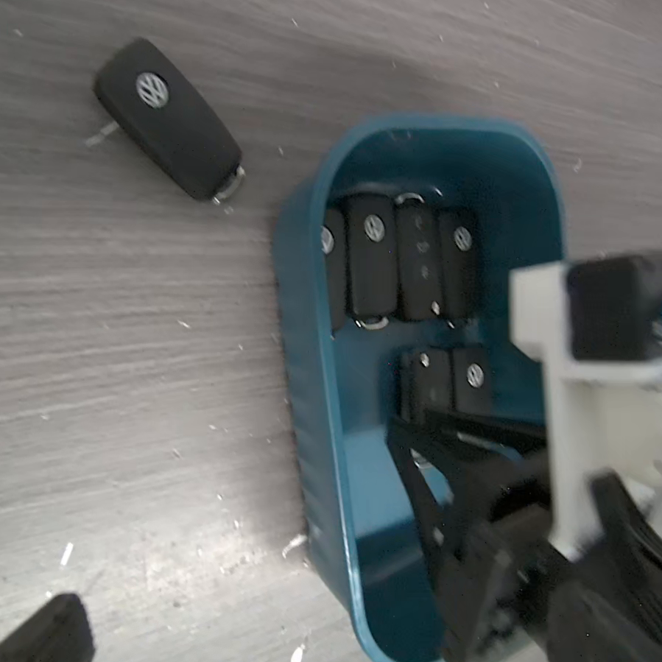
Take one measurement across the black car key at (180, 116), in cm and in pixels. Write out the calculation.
Actual size ≈ 3.4 cm
Edges: (144, 150), (201, 98)
Size in pixels = sqrt((201 - 144)^2 + (150 - 98)^2) = 77 px
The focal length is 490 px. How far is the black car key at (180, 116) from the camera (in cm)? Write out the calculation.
Depth = focal length * actual size / size in pixels = 490 * 3.4 / 77 = 21.6 cm
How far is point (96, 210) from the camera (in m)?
0.215
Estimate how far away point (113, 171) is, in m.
0.218
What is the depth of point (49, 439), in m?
0.209
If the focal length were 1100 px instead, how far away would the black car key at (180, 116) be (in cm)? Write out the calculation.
Depth = focal length * actual size / size in pixels = 1100 * 3.4 / 77 = 48.6 cm
